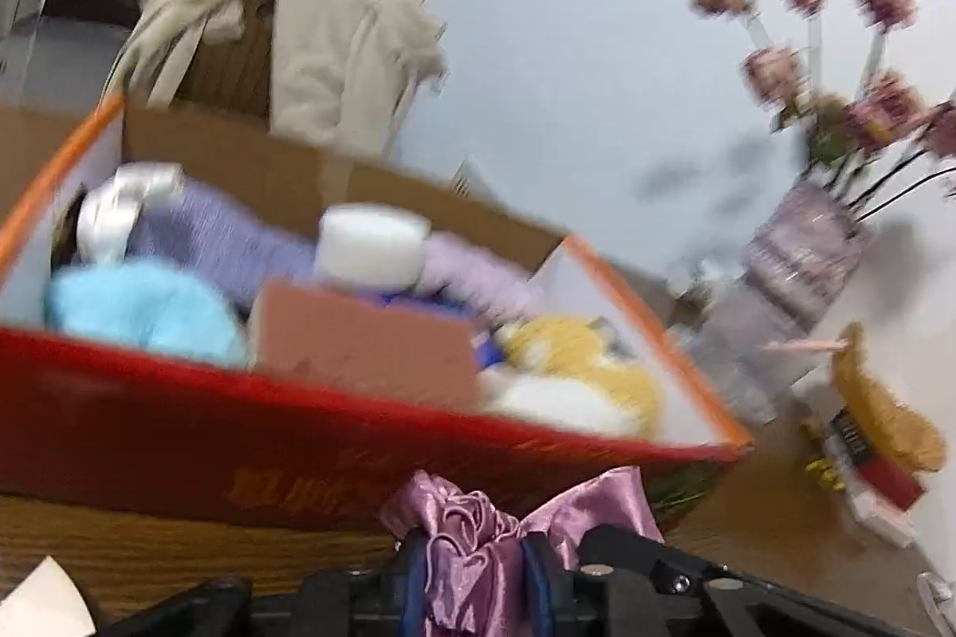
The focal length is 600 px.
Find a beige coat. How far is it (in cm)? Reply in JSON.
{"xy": [292, 50], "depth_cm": 82.7}
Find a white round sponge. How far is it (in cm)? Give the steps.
Position in the image: (371, 245)
Edges: (318, 239), (423, 254)
Size in the image = sqrt((423 - 318)^2 + (254 - 239)^2) = 106 px
Actual size ≈ 6.0 cm
Distance = focal length * actual size / size in the image = 600 * 6.0 / 106 = 34.0 cm
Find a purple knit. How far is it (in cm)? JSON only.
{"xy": [220, 241], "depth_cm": 26.4}
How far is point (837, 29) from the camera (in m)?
0.677
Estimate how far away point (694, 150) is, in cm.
91.6
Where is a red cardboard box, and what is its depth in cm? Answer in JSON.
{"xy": [180, 441], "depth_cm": 15.7}
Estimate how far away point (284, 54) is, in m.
0.824
